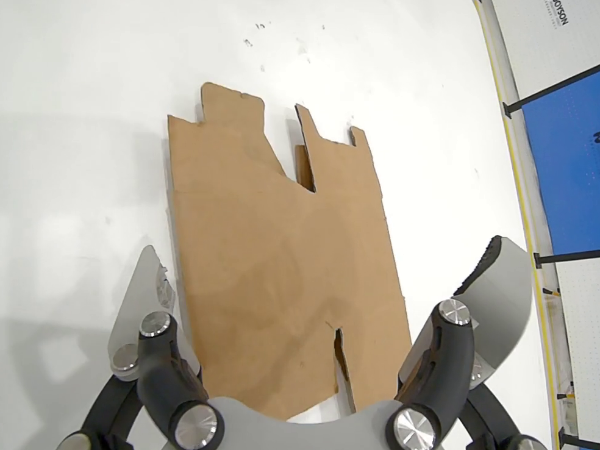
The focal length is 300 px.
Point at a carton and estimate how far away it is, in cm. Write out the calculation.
Pixel: (279, 244)
Endpoints: (260, 98), (312, 406)
Span in pixels = √((312 - 260)² + (406 - 98)²) = 312 px
Physical span ≈ 18.5 cm
Distance from the camera = focal length × physical span / span in pixels = 300 × 18.5 / 312 = 17.8 cm
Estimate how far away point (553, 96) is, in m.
2.366
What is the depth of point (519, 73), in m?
2.580
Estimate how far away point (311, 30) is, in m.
0.229
